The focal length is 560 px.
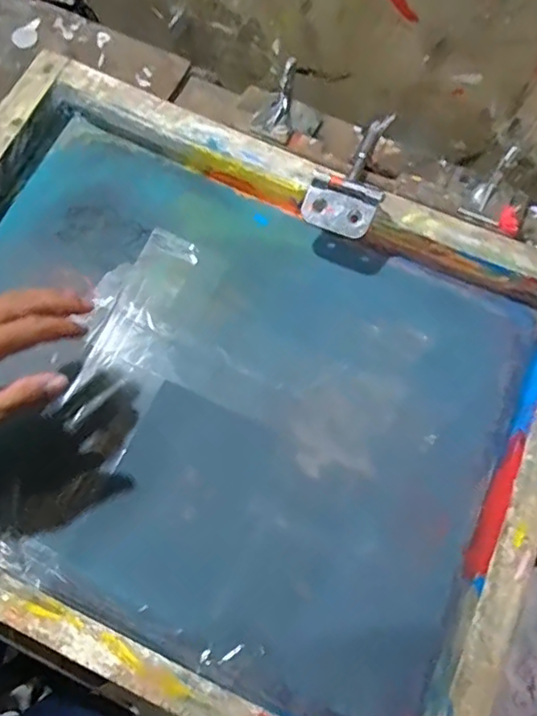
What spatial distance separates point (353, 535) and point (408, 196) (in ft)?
0.994

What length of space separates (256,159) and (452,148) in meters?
0.224

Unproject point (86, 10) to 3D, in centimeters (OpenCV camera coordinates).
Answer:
(-20.8, -38.6, 65.4)

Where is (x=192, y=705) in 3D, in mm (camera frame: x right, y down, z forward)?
(-50, 230, 343)

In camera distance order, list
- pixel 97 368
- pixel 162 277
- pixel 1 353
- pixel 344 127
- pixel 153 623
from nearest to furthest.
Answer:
1. pixel 1 353
2. pixel 153 623
3. pixel 97 368
4. pixel 162 277
5. pixel 344 127

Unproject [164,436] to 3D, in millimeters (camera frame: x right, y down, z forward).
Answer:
(-87, 66, 450)

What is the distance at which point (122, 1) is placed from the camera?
64.6cm

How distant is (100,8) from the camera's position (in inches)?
25.96

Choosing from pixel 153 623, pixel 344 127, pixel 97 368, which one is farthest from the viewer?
pixel 344 127

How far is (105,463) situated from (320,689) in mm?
237

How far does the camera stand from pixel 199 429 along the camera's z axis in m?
0.457

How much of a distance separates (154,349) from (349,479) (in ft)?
0.651

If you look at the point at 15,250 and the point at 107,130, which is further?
the point at 107,130

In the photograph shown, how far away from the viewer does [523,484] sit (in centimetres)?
43.8

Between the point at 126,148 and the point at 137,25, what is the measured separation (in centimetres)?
20.6

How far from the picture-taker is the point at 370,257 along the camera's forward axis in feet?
1.780

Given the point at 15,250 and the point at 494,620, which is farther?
the point at 15,250

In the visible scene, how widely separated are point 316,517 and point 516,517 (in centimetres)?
14.5

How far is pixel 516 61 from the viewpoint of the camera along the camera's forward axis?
0.535m

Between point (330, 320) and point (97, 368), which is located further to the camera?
point (330, 320)

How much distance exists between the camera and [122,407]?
0.455 m

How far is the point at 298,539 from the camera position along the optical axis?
433 millimetres

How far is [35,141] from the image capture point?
0.528 meters
